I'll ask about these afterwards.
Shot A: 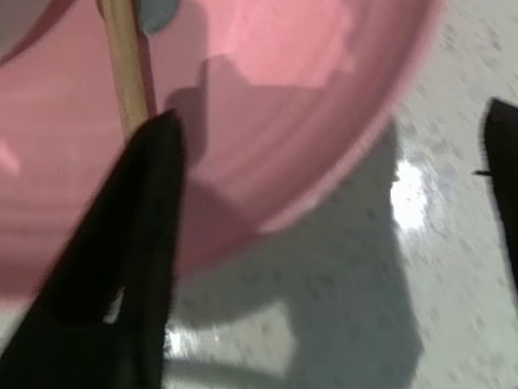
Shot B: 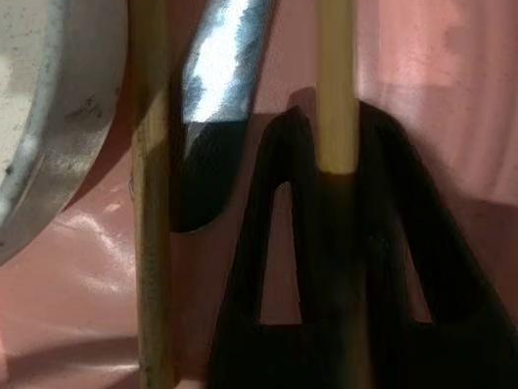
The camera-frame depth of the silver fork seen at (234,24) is 0.129 metres.
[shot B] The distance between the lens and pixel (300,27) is 0.134 metres.
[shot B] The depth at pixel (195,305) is 0.142 metres.
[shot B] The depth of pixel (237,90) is 0.131 metres.
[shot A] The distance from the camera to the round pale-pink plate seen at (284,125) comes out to 0.170 metres.
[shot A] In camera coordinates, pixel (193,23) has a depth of 0.173 metres.
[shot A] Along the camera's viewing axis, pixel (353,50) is 0.164 metres out.
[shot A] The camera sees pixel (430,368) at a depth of 0.188 metres.
